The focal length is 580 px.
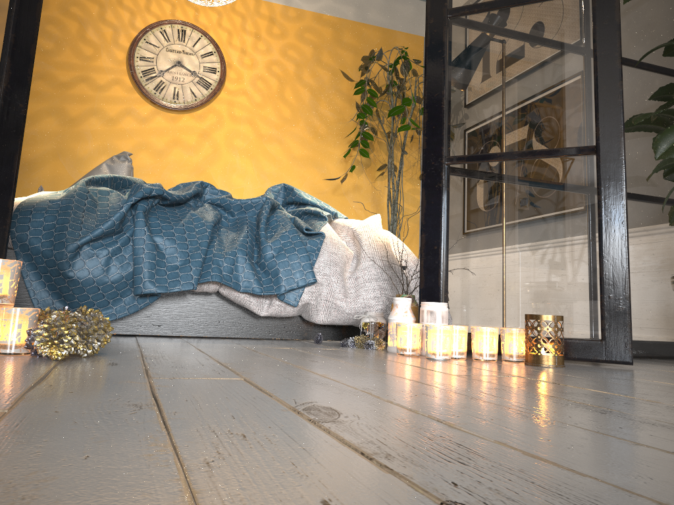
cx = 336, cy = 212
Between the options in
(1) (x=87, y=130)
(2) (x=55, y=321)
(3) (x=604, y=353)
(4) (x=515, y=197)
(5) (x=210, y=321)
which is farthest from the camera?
(1) (x=87, y=130)

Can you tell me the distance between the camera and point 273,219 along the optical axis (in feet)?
7.78

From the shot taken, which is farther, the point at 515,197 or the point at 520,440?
the point at 515,197

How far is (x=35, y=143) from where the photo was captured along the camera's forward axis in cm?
407

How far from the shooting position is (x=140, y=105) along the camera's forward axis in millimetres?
4350

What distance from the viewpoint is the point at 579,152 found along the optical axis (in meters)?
1.84

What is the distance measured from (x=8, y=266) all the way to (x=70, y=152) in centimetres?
320

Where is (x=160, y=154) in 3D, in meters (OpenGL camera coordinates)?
(-1.32, 0.43, -4.35)

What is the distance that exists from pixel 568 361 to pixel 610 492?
1.57 metres

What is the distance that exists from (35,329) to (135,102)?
3432 millimetres

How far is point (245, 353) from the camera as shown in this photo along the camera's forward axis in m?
1.58

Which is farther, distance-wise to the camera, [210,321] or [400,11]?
[400,11]

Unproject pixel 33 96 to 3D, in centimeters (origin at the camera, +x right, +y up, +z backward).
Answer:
(-214, 82, -410)

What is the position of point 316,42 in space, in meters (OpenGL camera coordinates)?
(-0.18, 1.44, -4.92)

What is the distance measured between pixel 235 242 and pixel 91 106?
8.54ft

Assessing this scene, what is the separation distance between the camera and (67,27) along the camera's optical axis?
425 centimetres

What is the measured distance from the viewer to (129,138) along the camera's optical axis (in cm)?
429

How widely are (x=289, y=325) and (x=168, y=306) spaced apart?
0.47 m

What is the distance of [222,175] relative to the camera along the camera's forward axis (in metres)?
4.48

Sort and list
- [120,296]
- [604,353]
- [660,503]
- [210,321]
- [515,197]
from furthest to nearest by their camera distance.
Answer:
[210,321] → [120,296] → [515,197] → [604,353] → [660,503]

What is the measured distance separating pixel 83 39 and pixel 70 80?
0.33 metres

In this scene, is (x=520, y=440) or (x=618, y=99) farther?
(x=618, y=99)

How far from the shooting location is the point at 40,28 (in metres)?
4.18
